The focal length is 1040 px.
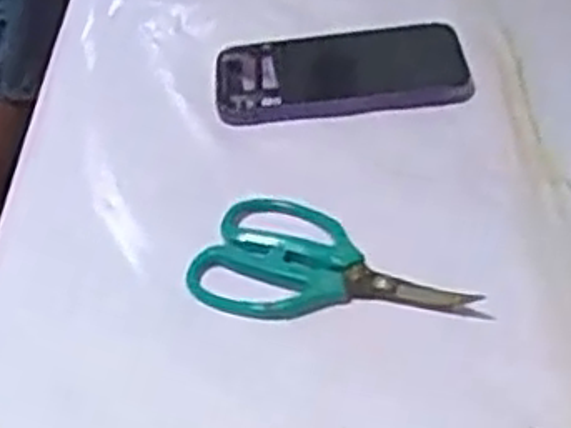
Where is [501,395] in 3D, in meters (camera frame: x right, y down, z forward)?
(0.102, 0.085, 0.490)

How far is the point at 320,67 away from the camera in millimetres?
723

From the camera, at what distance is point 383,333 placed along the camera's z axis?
525mm

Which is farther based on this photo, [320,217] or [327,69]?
[327,69]

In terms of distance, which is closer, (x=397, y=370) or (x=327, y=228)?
(x=397, y=370)

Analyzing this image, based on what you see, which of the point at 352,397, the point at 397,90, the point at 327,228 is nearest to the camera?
the point at 352,397

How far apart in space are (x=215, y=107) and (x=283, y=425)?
28.0cm

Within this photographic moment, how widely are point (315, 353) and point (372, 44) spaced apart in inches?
11.14

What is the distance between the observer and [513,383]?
496 millimetres

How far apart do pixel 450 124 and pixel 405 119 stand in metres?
0.03

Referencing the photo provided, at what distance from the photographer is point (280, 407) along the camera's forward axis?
0.49 meters

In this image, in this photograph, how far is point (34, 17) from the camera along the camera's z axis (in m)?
1.63

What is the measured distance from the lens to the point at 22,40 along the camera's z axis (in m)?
1.68

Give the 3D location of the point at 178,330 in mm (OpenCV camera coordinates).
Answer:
(-55, 60, 538)

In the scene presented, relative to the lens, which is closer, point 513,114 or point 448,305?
point 448,305

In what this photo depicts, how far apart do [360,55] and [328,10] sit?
0.04 metres

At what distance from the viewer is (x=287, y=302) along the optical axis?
1.789ft

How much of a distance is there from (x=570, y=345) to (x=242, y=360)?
0.16 metres

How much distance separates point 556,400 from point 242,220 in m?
0.20

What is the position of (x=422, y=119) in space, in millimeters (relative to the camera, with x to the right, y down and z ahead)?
(88, -61, 668)

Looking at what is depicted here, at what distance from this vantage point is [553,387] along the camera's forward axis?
0.50 m

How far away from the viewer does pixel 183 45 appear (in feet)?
2.44

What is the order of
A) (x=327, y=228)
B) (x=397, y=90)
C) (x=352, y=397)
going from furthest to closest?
(x=397, y=90) → (x=327, y=228) → (x=352, y=397)
